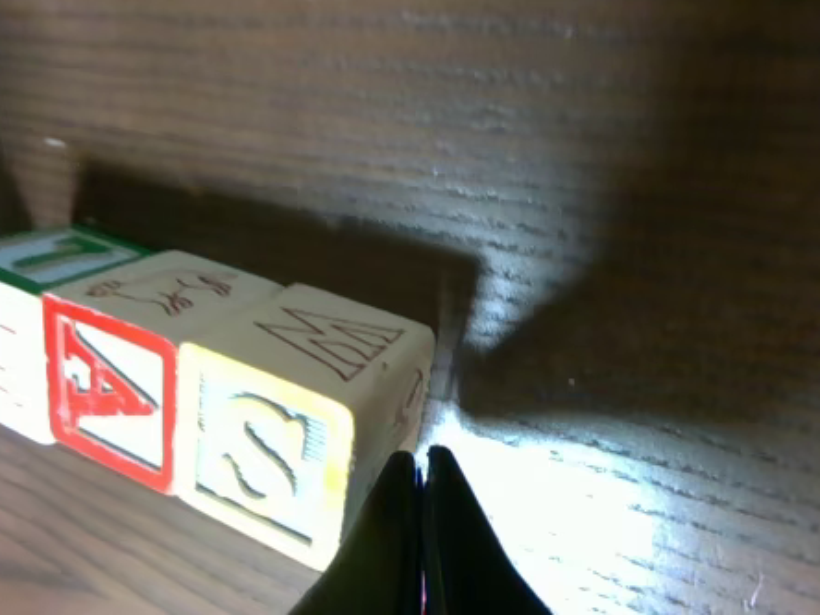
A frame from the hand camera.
How far should the jaws open to grab the block @ 301,385?
1.4 inches
From this vantage point, how far off is the block @ 301,385?
3.3 inches
